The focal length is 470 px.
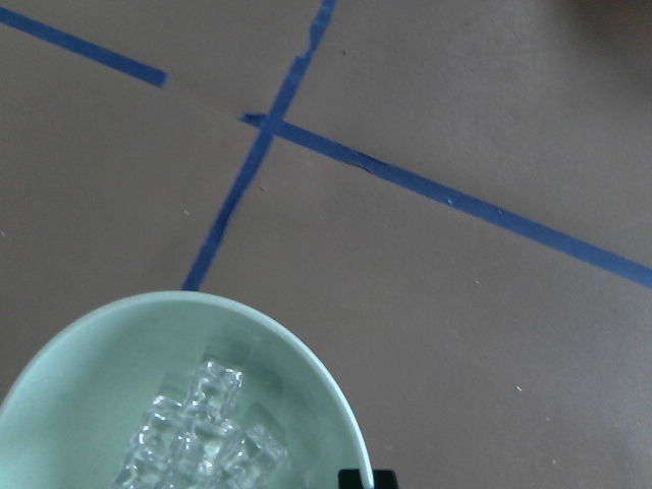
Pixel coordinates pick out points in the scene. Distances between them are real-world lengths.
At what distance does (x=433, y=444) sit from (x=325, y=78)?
0.703ft

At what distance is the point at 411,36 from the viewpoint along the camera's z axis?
11.01 inches

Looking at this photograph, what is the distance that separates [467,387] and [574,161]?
0.14 meters

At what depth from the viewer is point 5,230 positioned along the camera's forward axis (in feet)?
0.93

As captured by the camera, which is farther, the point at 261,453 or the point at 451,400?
the point at 451,400

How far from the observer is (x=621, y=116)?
265 millimetres

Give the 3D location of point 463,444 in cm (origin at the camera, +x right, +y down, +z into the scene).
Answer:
(7.1, 10.6, 24.8)

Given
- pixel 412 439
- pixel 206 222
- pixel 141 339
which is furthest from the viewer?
pixel 206 222

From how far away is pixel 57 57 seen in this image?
0.968 ft

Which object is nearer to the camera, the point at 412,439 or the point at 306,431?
the point at 306,431

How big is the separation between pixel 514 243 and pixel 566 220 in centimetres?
3.1

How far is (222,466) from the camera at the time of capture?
0.20 metres

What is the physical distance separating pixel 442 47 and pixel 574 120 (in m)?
0.09

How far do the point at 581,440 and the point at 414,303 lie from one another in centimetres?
11.0

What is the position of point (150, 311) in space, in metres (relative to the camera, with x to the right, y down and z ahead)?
(-0.070, 0.027, 0.187)

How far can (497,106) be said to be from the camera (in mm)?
270

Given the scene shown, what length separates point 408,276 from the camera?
26.1cm

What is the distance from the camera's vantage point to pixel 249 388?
205 millimetres

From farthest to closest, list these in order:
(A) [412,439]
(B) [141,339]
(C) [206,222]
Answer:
(C) [206,222]
(A) [412,439]
(B) [141,339]

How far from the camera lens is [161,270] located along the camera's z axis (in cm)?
27.2

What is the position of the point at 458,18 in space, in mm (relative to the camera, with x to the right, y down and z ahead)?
(78, -133, 279)

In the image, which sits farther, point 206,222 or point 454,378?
point 206,222

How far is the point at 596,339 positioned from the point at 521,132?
120 mm
